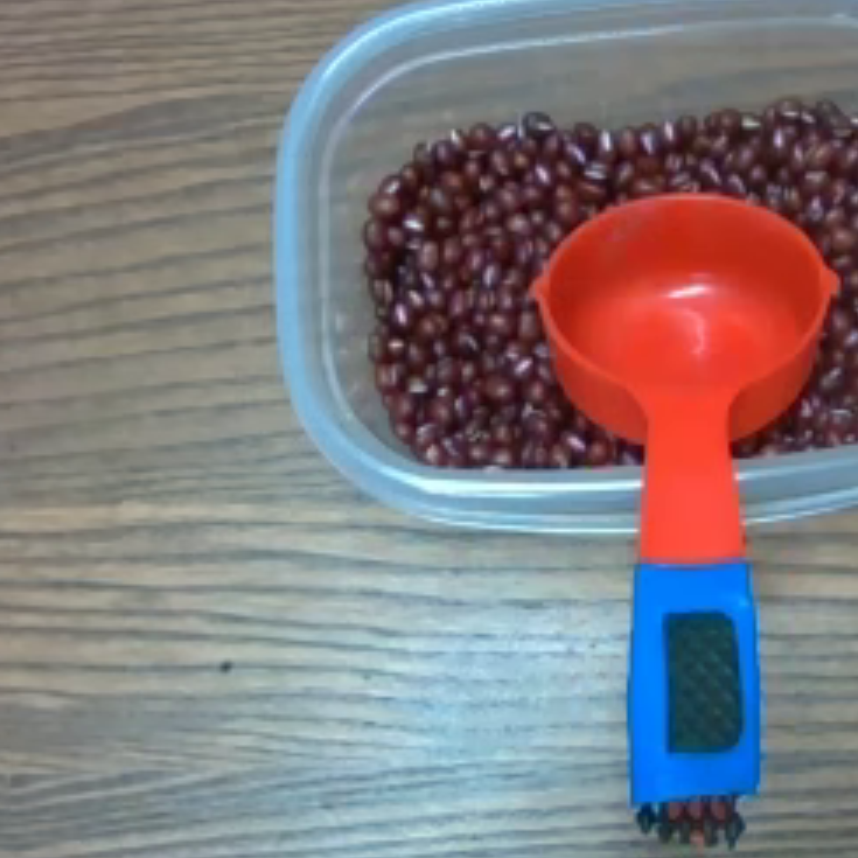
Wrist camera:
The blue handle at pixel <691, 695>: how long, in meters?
0.042 m
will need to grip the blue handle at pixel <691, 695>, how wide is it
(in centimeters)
2.2 cm
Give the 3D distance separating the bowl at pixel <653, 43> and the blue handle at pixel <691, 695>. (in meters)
0.149 m
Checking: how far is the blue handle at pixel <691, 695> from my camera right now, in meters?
0.199 m
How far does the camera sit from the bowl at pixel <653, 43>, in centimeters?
25.5 cm
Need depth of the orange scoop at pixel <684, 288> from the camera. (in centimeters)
28.4 cm
